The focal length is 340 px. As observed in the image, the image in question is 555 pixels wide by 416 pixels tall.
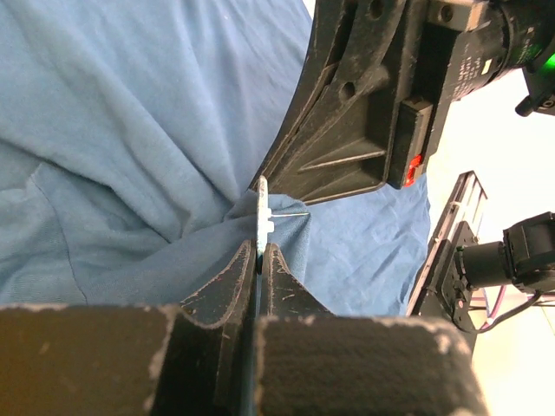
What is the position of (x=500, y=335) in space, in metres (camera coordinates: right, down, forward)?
(0.371, 0.207, 0.554)

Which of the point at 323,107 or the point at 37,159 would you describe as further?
the point at 37,159

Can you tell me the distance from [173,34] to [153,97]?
0.219 ft

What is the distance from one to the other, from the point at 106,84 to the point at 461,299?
49.6 centimetres

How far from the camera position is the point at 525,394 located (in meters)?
0.55

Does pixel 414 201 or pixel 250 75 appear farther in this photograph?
pixel 414 201

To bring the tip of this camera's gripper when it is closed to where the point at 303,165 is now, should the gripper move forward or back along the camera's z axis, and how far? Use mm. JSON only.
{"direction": "forward", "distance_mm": 23}

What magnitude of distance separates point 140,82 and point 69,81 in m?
0.05

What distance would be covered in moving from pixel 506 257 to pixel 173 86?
0.46 m

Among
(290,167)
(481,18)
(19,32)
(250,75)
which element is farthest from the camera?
(250,75)

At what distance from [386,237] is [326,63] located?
0.27 m

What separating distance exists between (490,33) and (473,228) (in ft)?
1.71

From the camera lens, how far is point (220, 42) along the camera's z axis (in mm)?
297

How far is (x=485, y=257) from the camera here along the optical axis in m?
0.47

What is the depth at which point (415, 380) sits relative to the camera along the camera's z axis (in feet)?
0.10

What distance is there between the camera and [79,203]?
18.9 centimetres

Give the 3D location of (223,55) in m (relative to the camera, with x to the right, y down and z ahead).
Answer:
(-0.046, -0.136, 0.295)

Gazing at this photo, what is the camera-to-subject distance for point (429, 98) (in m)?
0.16

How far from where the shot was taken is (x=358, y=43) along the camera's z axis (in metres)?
0.14

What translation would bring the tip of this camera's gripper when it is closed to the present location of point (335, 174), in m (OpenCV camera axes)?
(0.039, -0.038, 0.040)

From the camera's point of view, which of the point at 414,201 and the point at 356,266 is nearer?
the point at 356,266

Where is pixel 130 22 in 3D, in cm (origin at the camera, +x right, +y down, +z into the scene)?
(-10.6, -13.6, 24.4)

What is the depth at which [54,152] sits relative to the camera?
0.586 ft

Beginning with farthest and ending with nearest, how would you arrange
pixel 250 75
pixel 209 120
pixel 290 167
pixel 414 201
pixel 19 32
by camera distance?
1. pixel 414 201
2. pixel 250 75
3. pixel 209 120
4. pixel 19 32
5. pixel 290 167

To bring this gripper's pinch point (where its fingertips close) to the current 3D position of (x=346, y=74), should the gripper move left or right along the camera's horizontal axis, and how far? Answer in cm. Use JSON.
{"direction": "right", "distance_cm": 3.7}

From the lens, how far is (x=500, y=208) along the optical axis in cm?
72.6

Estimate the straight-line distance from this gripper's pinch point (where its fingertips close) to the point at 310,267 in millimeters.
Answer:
155
